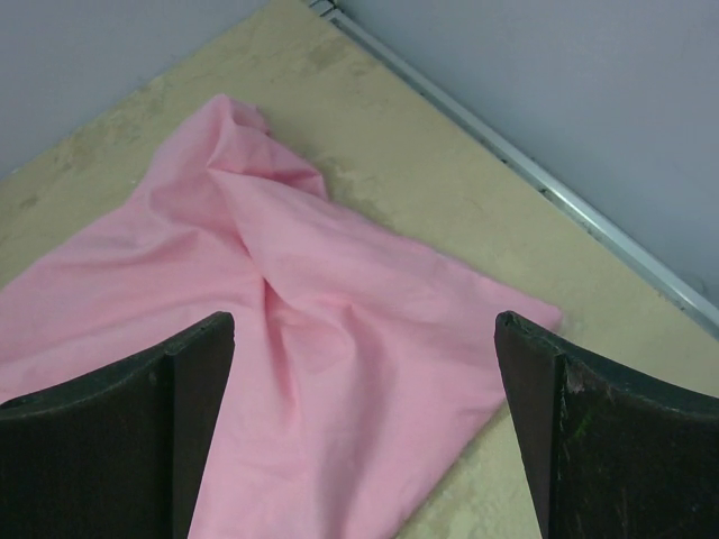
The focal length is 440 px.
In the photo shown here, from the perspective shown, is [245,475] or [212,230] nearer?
[245,475]

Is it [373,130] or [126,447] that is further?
[373,130]

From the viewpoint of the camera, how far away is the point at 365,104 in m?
0.444

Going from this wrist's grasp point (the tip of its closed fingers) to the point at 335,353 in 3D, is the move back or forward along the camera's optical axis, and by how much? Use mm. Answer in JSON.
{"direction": "forward", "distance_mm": 154}

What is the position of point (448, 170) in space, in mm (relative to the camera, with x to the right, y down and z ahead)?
(72, -93, 387)

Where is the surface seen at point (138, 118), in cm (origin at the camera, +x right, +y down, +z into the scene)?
(-27.1, -18.6, 51.8)

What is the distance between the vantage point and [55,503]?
6.7 cm

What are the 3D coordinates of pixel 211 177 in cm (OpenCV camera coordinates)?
(-12.5, -7.9, 35.4)

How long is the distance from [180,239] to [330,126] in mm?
185

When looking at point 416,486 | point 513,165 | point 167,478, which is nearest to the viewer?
point 167,478

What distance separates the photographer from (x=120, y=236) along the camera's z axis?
1.270ft

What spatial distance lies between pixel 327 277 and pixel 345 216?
2.34 inches

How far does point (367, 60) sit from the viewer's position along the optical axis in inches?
18.61

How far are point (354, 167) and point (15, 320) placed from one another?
0.336 meters

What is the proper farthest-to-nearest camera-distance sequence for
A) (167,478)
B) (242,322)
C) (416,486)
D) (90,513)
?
1. (242,322)
2. (416,486)
3. (167,478)
4. (90,513)

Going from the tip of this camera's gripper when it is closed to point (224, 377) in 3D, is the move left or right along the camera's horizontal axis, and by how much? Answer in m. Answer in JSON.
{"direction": "left", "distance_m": 0.045}

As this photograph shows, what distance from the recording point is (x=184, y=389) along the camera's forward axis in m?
0.110

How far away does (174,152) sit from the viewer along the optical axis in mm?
369

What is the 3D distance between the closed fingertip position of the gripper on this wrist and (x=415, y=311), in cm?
14.8

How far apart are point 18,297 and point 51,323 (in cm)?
4.3

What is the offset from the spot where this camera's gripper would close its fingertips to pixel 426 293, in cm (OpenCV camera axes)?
(4.1, -0.4, 14.4)

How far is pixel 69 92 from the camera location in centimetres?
50.9

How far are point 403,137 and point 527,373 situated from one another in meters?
0.333

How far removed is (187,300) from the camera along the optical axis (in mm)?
369

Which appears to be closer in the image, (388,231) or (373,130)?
(388,231)

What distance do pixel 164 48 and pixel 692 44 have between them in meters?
0.541

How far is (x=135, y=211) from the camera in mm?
385
